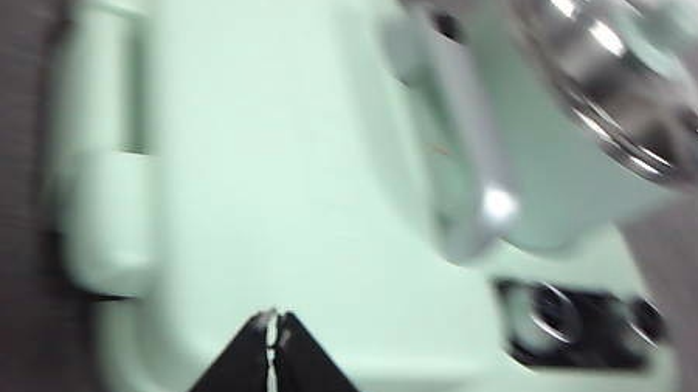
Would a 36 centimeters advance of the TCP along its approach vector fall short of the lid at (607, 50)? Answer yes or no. no
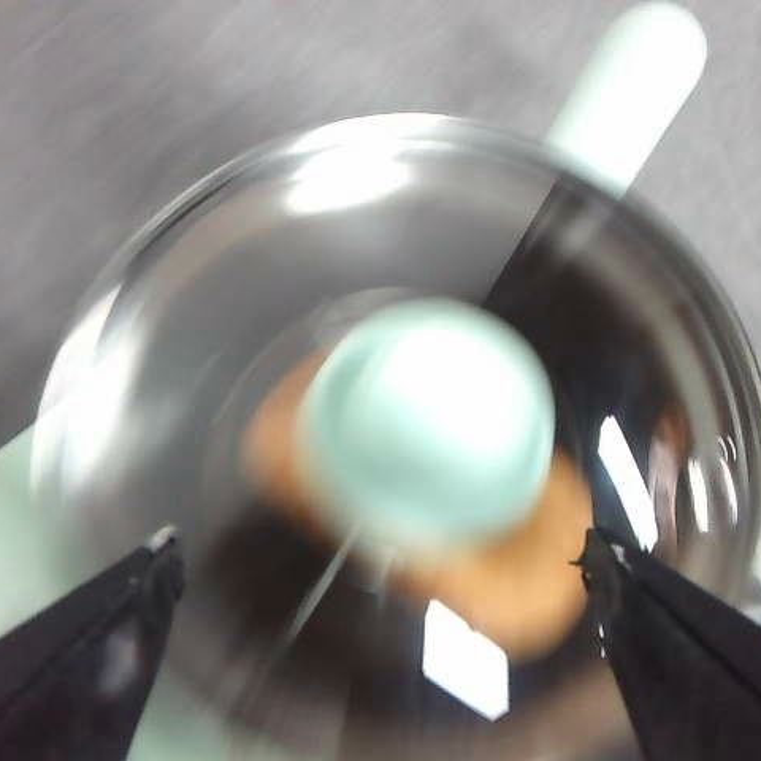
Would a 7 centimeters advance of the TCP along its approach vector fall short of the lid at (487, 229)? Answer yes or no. yes
